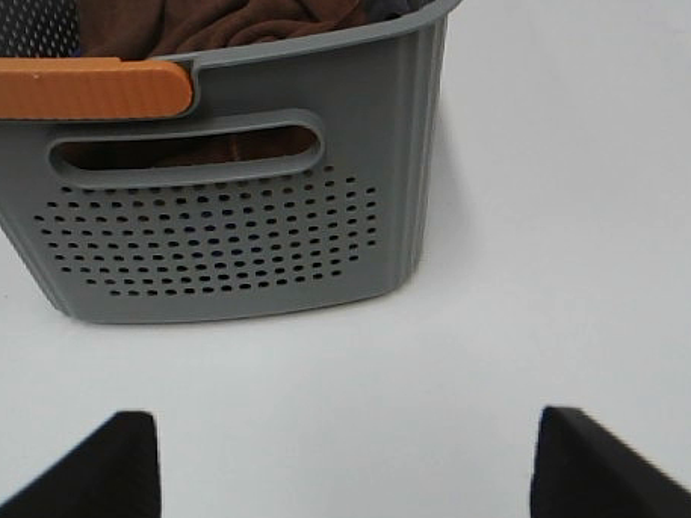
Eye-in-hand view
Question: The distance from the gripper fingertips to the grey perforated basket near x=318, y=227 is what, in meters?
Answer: 0.277 meters from the fingertips.

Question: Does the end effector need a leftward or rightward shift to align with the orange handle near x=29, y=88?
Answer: left

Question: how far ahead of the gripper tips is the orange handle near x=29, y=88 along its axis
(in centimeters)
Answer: 20.7 centimeters forward.

